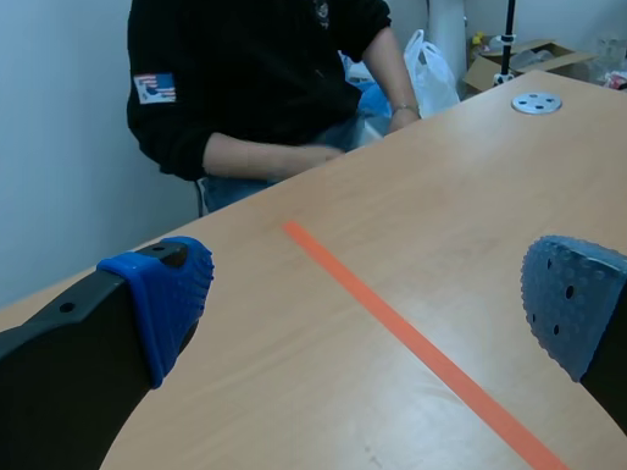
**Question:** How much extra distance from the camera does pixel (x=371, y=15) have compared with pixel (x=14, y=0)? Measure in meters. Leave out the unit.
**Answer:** 0.25

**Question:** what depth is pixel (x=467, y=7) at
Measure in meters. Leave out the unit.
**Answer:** 2.50

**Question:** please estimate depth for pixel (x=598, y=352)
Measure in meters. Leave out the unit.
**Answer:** 0.09

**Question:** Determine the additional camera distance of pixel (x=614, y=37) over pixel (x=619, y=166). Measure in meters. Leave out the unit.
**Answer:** 1.88

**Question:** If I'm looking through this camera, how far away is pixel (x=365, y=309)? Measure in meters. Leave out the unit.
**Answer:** 0.47

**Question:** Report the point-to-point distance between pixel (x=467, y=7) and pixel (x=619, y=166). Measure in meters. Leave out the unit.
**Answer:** 2.26

